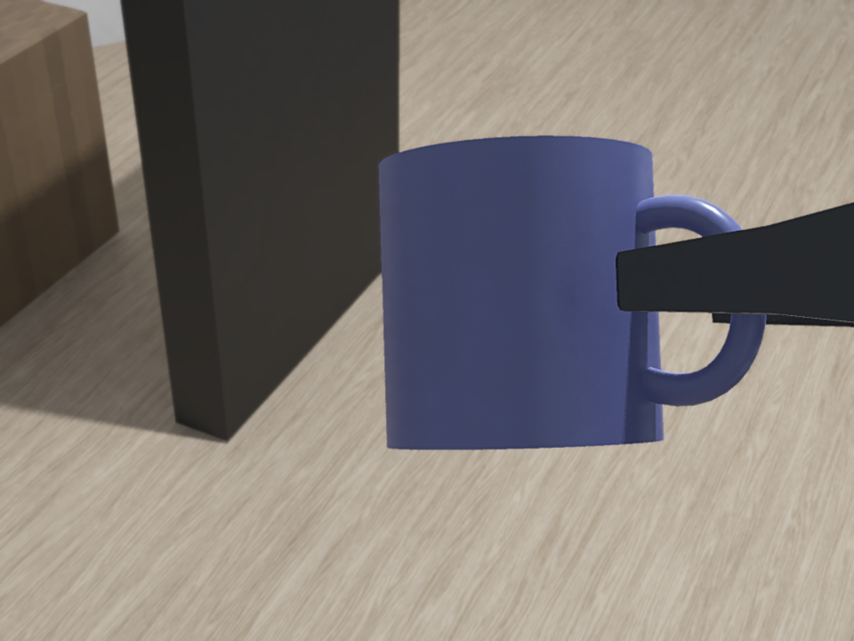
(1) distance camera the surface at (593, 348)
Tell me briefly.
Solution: Roughly 384 mm from the viewpoint.
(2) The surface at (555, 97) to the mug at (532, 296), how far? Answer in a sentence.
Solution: I get 2051 mm.
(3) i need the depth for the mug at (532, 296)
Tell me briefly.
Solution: Around 381 mm.
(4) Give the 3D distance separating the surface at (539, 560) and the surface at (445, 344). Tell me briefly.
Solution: Estimated: 1141 mm.
